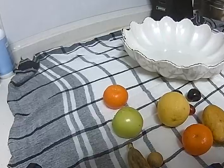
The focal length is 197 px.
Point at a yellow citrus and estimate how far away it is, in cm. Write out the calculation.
Location: (173, 109)
Edges: (159, 120), (186, 98)
Size in pixels = √((186 − 159)² + (120 − 98)²) = 35 px
Real size ≈ 5.7 cm
Depth = focal length × real size ÷ size in pixels = 197 × 5.7 ÷ 35 = 32.1 cm
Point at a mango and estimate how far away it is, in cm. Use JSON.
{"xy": [217, 125], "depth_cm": 28.9}
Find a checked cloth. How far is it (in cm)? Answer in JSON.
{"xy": [69, 147], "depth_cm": 29.8}
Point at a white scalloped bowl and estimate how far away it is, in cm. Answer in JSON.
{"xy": [179, 51], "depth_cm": 51.6}
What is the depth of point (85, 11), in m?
0.557
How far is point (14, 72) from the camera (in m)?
0.458
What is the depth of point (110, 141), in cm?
30.7
